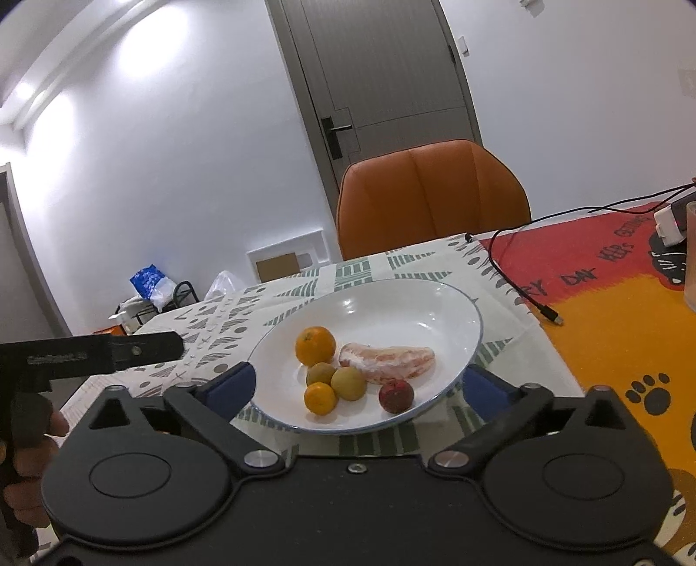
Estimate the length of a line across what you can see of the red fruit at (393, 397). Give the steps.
True size ≈ 2.5 cm
Opposite edges: (380, 404), (412, 388)
Apparent size = sqrt((412 - 380)^2 + (404 - 388)^2) = 36 px
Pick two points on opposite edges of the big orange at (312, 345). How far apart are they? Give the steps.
True size ≈ 3.9 cm
Opposite edges: (295, 350), (335, 340)
Apparent size = sqrt((335 - 295)^2 + (350 - 340)^2) = 41 px
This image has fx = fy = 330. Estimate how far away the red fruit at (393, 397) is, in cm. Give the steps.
Depth = focal length * true size / apparent size = 330 * 2.5 / 36 = 22.9 cm
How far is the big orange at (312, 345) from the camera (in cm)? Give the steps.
Depth = focal length * true size / apparent size = 330 * 3.9 / 41 = 31.4 cm
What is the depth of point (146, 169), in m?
1.592
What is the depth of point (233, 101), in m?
1.463
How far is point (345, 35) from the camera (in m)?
1.326
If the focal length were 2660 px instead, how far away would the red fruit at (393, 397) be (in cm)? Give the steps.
Depth = focal length * true size / apparent size = 2660 * 2.5 / 36 = 184.7 cm
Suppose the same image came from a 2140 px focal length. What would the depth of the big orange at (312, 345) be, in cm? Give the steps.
Depth = focal length * true size / apparent size = 2140 * 3.9 / 41 = 203.6 cm
